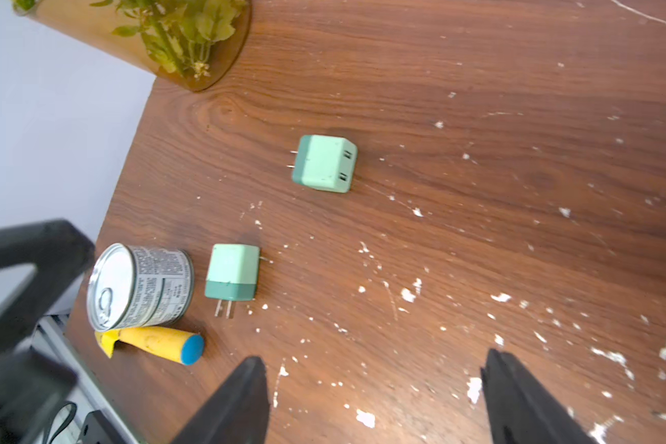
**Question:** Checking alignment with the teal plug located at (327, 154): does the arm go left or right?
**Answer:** left

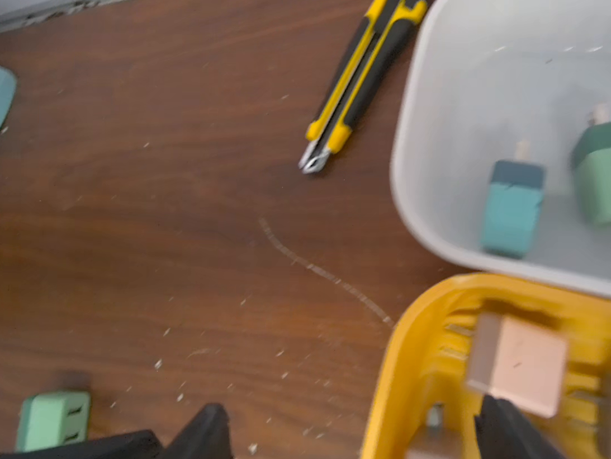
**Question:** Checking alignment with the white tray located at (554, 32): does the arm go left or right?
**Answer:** right

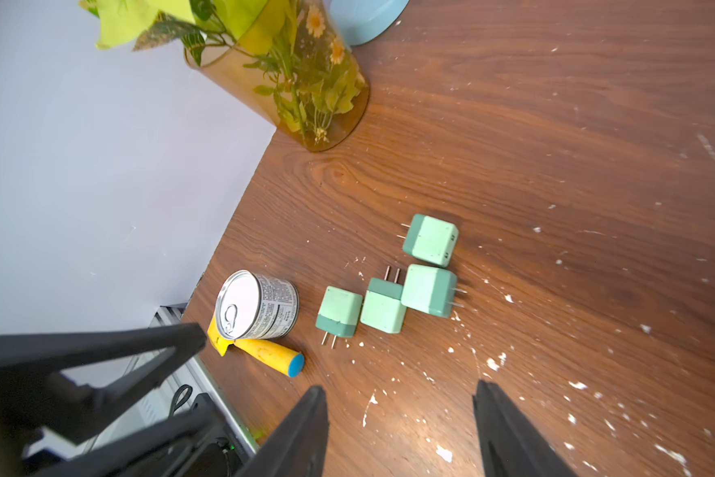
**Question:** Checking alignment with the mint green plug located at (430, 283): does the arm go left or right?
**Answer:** right

